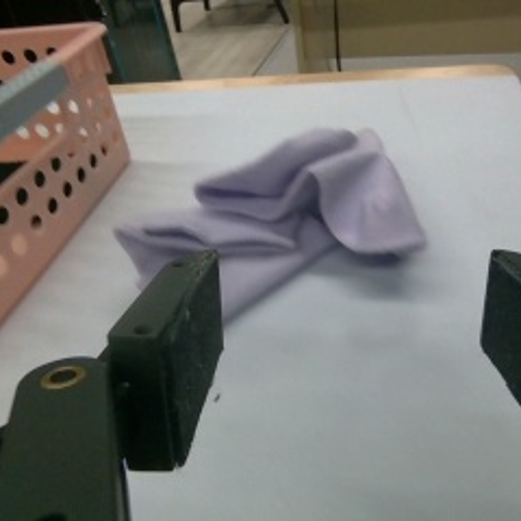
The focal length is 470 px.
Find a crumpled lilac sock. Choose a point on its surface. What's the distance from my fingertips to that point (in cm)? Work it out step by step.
Where the fingertips would meet: at (353, 287), depth ≈ 11.2 cm
Crumpled lilac sock: at (291, 213), depth ≈ 20.9 cm
Ahead = object depth − fingertip depth = 20.9 − 11.2 = 9.7 cm
Right of the fingertips ≈ -1.9 cm
Down from the fingertips ≈ -2.7 cm
Straight-line distance = √(ahead² + right² + down²) = √(9.7² + (-1.9)² + (-2.7)²) = 10.2 cm
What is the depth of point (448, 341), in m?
0.176
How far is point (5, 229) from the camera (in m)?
0.203
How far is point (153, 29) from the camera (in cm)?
177.1
